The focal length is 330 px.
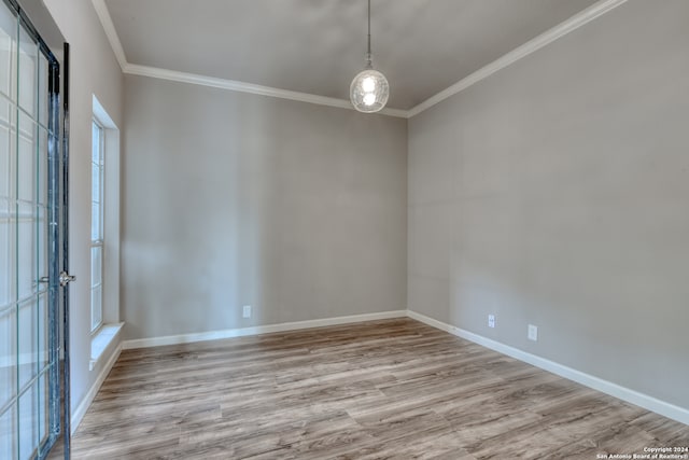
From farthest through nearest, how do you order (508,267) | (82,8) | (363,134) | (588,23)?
(363,134), (508,267), (588,23), (82,8)

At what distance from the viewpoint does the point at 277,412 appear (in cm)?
217

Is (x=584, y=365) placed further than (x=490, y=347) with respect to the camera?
No

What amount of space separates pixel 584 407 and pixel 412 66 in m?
3.17

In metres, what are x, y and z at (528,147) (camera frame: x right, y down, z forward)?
(1.64, -0.74, 2.95)

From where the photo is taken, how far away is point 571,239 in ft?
8.59

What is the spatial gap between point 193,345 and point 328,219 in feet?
6.66

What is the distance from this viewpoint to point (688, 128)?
2.00 meters

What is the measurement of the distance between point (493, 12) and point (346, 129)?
2.08 metres

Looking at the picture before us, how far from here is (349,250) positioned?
166 inches

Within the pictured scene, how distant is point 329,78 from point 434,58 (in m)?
1.09

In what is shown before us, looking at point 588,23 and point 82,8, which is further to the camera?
point 588,23

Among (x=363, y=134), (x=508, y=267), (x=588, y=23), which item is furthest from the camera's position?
(x=363, y=134)

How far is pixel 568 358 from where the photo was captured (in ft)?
8.63

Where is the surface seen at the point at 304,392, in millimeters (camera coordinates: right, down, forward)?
(-297, 1196, 2426)

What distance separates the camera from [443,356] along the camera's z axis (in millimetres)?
3141

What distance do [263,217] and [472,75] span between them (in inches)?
107

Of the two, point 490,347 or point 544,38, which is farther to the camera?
point 490,347

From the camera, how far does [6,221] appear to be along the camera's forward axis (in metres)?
1.33

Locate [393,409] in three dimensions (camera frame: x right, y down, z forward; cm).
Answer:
(33, 120, 220)

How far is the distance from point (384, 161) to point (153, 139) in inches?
107

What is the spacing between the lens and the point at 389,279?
446 centimetres

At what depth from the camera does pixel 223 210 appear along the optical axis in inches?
142
